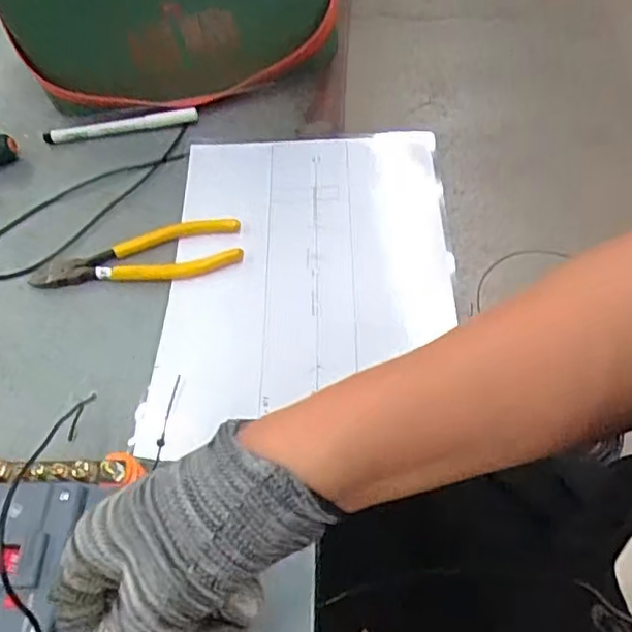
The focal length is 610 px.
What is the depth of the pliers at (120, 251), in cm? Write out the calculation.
Opposite edges: (34, 274), (236, 233)
Actual span parallel to the image plane ≈ 16.3 cm
Apparent span = √((236 - 34)² + (274 - 233)²) = 206 px
Distance = focal length × actual span / apparent span = 610 × 16.3 / 206 = 48.3 cm
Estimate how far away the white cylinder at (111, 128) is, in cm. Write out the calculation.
Opposite edges: (44, 139), (198, 114)
Actual span parallel to the image plane ≈ 14.4 cm
Apparent span = √((198 - 44)² + (139 - 114)²) = 156 px
Distance = focal length × actual span / apparent span = 610 × 14.4 / 156 = 56.3 cm
